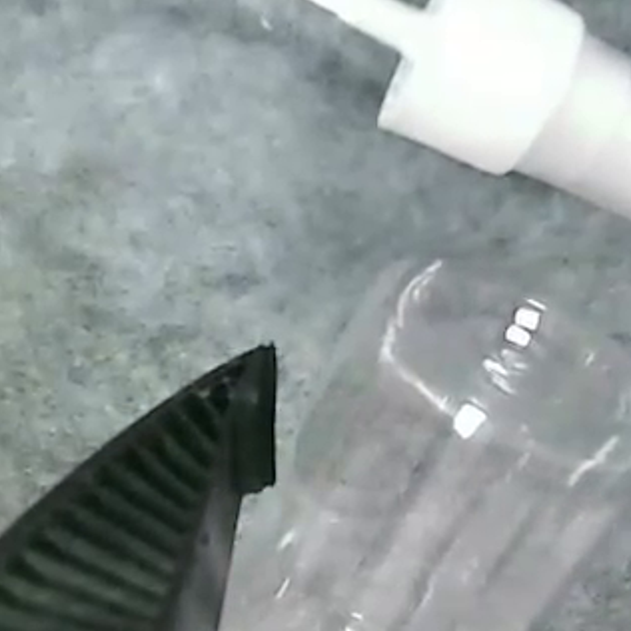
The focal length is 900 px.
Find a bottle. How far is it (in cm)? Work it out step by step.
Location: (480, 436)
Edge pixels: (294, 461), (557, 598)
Span in pixels = sqrt((557 - 294)^2 + (598 - 461)^2) = 297 px
True span: about 5.1 cm
Depth = focal length * true span / span in pixels = 900 * 5.1 / 297 = 15.5 cm
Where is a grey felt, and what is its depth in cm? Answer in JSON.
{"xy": [152, 184], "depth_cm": 13.1}
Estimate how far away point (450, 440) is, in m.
0.144
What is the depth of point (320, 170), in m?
0.129
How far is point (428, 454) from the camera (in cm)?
14.5
